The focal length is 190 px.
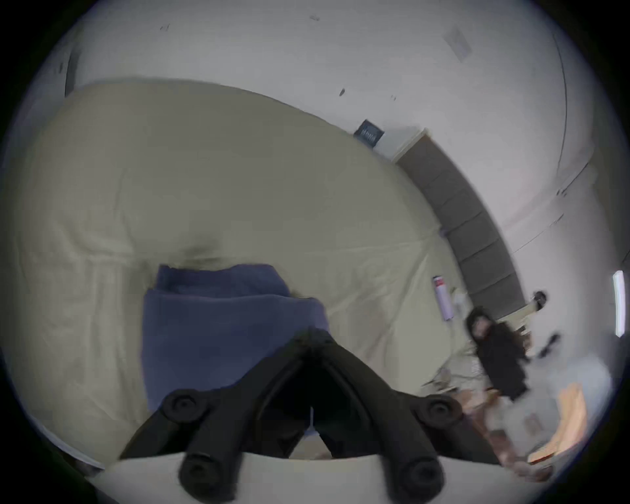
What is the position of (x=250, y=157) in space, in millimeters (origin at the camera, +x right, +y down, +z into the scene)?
(-137, -199, 343)

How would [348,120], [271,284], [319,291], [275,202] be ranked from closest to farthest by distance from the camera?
1. [271,284]
2. [319,291]
3. [275,202]
4. [348,120]

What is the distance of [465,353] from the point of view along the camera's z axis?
1.628 feet

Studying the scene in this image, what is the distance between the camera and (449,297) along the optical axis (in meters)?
0.56

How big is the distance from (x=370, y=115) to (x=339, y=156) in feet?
1.94

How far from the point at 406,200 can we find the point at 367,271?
1.771 ft

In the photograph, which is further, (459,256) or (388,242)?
(459,256)

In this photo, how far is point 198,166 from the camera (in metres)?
0.26

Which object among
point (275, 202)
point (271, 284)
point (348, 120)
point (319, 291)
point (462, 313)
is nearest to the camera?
point (271, 284)

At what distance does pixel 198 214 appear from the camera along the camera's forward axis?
0.741 ft

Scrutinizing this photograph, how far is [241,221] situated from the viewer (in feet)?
0.86

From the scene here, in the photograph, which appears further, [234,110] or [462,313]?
[462,313]

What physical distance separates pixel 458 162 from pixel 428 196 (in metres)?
0.90

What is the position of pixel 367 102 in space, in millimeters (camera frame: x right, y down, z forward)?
(290, -834, 780)

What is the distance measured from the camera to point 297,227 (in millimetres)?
319

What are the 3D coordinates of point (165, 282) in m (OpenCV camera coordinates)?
(-0.167, 0.033, 0.162)

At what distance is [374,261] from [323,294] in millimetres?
169

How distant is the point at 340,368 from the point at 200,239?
0.745 ft

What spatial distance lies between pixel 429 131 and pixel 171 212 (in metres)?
1.49

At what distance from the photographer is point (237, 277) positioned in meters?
0.21

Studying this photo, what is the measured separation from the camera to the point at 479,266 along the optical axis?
2.094 feet

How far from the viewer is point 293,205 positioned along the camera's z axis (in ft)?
1.11

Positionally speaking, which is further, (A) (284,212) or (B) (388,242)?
(B) (388,242)
